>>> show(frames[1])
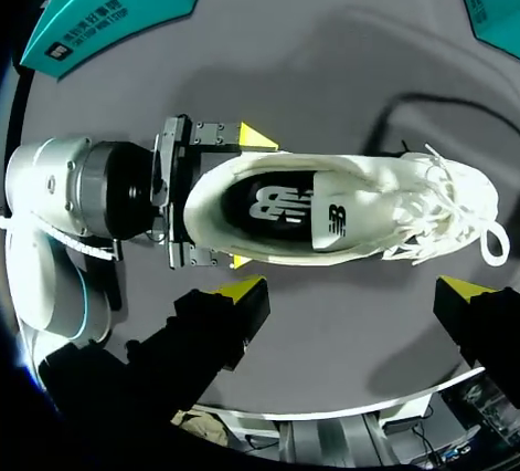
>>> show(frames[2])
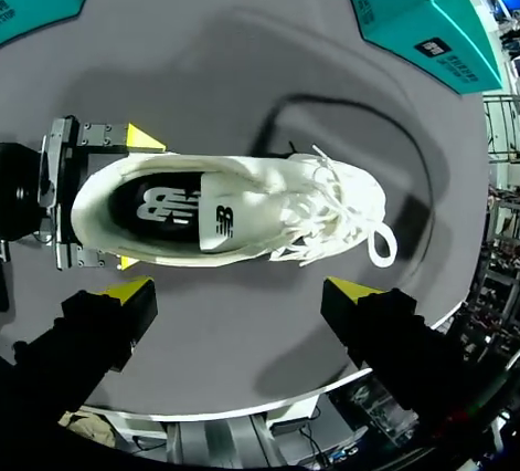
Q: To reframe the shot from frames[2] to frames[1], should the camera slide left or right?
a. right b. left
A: b. left
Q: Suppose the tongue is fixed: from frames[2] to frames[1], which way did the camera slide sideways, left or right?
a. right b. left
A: b. left
